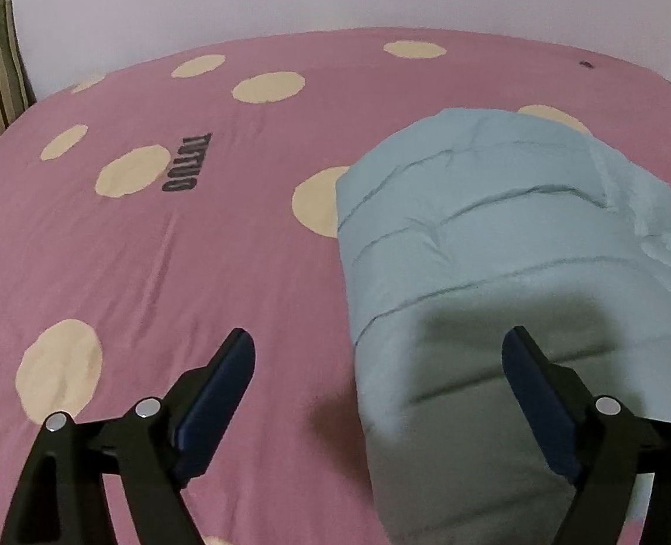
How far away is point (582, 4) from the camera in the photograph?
0.50 metres

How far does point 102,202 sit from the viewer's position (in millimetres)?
340

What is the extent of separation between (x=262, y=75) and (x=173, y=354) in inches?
17.54

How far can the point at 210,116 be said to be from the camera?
0.43m

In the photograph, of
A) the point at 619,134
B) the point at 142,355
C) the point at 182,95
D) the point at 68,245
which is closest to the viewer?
the point at 142,355

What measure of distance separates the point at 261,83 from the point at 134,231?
302mm

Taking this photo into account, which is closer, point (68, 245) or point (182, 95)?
point (68, 245)

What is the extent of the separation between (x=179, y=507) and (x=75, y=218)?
0.40 meters

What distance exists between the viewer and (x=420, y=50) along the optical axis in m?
0.52

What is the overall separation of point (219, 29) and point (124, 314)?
0.68 m

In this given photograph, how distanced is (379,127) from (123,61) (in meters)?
0.74

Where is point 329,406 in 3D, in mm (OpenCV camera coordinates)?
(-5, 80, 204)

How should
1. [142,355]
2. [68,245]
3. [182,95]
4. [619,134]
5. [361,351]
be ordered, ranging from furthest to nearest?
[182,95], [619,134], [68,245], [142,355], [361,351]

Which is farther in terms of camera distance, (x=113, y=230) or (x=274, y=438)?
(x=113, y=230)

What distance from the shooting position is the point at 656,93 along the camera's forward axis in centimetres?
46.9

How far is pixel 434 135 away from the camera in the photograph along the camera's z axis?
0.22 metres

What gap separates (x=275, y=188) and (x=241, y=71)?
1.061 feet

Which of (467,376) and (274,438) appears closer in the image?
(467,376)

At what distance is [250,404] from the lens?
0.680ft

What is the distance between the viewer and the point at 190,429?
0.07 meters

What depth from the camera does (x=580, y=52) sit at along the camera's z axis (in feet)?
1.86

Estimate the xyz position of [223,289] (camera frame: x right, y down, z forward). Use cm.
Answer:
(-8.4, 1.3, 26.2)

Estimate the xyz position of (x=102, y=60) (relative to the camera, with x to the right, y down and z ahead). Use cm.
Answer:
(-61.5, -50.6, 65.3)
